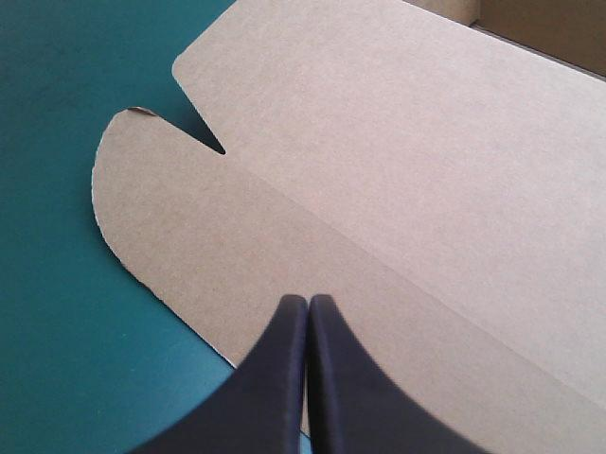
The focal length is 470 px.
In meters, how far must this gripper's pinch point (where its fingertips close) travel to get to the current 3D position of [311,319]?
0.02

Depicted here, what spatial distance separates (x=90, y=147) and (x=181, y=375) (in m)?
0.21

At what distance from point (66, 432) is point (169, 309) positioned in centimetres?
8.0

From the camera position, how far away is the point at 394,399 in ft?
0.24

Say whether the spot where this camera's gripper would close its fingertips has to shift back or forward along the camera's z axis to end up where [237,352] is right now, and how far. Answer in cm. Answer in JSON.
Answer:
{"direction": "forward", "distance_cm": 13.7}

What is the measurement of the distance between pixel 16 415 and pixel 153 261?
0.11 metres

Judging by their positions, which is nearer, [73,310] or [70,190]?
[73,310]

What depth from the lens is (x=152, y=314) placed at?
28.5 centimetres

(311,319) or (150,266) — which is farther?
(150,266)

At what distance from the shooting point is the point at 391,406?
72 mm

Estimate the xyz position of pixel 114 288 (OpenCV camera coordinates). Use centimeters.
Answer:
(-11.7, 5.2, 29.5)

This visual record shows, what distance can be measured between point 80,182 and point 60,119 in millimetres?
79

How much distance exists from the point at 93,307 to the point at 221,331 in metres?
0.08

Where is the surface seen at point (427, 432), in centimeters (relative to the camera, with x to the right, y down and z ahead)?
(1.7, 3.1, 6.4)

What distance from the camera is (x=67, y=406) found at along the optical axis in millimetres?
249

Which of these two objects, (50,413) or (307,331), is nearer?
(307,331)

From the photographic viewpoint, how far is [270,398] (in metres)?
0.07

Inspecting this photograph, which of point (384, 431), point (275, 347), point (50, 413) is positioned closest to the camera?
point (384, 431)

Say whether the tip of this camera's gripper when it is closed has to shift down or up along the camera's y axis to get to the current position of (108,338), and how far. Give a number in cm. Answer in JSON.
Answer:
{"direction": "down", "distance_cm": 4.5}

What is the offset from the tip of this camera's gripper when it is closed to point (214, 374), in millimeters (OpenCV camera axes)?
(-50, 63, 140)

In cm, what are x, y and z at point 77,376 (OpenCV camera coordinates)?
(-12.3, 9.5, 25.9)

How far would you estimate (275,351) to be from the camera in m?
0.09

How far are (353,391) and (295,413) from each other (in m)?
0.01

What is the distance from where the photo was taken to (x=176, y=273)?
29.3 centimetres

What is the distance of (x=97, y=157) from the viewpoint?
35.8 centimetres

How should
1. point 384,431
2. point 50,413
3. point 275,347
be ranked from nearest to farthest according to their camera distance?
1. point 384,431
2. point 275,347
3. point 50,413

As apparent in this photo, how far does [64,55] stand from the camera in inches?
17.80
